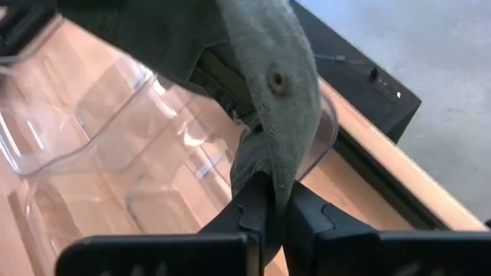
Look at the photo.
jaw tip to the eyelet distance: 45 mm
